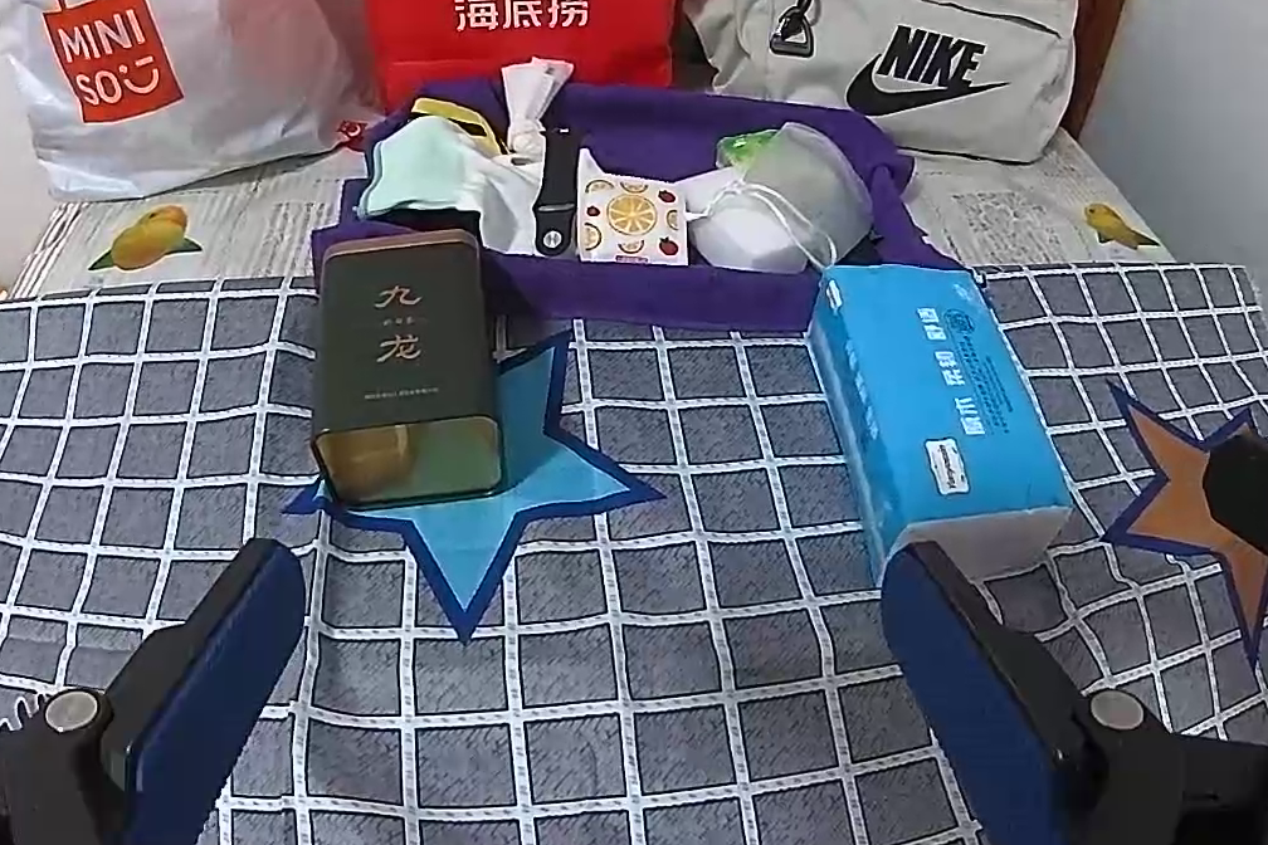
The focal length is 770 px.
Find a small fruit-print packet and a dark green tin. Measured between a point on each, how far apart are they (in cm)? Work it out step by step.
Small fruit-print packet: pixel (633, 219), depth ≈ 44.3 cm
Dark green tin: pixel (406, 370), depth ≈ 31.9 cm
Offset across the image ≈ 13.0 cm
Depth offset = 44.3 − 31.9 = 12.4 cm
Distance = √(offset across the image² + depth offset²) = √(13.0² + 12.4²) = 18.0 cm
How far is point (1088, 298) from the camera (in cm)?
44.4
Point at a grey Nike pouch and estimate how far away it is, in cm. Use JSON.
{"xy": [897, 43], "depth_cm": 52.5}
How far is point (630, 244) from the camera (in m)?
0.44
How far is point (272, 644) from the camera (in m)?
0.10
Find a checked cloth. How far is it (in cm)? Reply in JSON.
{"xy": [608, 722], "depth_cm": 27.3}
